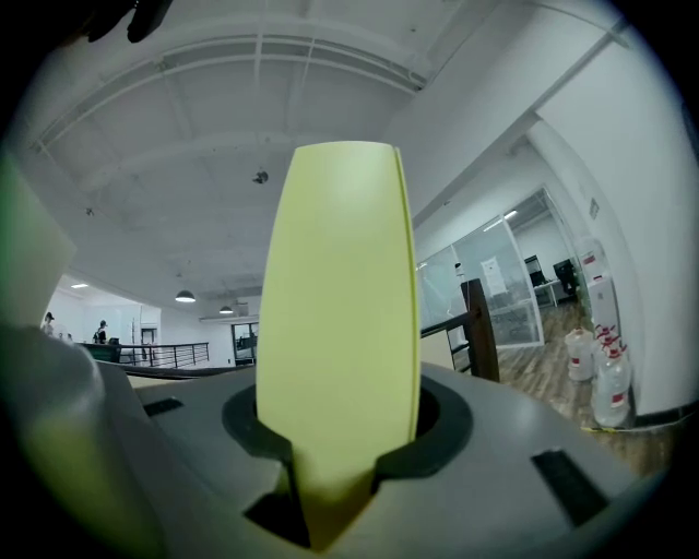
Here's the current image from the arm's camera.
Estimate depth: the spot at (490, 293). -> about 8.6 ft
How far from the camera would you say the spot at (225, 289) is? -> about 19.5 ft
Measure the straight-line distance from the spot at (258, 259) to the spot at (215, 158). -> about 10.9 ft
